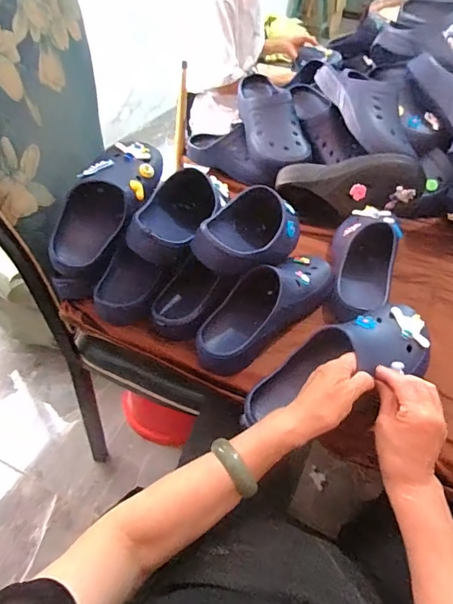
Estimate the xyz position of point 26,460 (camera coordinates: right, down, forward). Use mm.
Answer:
(-1201, 952, 2498)

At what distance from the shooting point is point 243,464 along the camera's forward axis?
43.2 cm

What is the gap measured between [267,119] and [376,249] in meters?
0.36

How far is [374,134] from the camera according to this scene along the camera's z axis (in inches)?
31.86

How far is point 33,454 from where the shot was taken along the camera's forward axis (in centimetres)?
254.0

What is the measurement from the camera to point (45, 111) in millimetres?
650

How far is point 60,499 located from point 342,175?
994 millimetres

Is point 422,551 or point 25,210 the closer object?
point 422,551

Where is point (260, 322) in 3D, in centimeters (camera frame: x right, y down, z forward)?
(4.7, 2.8, 57.6)

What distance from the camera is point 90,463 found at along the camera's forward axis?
1075 mm

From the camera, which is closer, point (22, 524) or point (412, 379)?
point (412, 379)

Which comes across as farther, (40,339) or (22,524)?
(40,339)

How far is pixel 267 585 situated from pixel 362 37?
1.78 metres

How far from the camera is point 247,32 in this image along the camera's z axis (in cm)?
133.5

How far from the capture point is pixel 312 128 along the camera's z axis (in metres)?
0.88

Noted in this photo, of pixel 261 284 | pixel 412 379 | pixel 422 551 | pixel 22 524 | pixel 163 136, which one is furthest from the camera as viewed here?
pixel 163 136

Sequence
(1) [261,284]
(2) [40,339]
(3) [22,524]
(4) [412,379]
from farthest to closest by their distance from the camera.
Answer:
1. (2) [40,339]
2. (3) [22,524]
3. (1) [261,284]
4. (4) [412,379]

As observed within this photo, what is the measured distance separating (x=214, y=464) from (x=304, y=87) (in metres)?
0.93

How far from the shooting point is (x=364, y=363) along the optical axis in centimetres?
49.1

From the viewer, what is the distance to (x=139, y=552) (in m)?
0.38

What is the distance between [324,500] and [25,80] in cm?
108.8

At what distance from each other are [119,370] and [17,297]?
0.54m

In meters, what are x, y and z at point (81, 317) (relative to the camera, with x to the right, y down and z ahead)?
(-0.227, 0.024, 0.655)
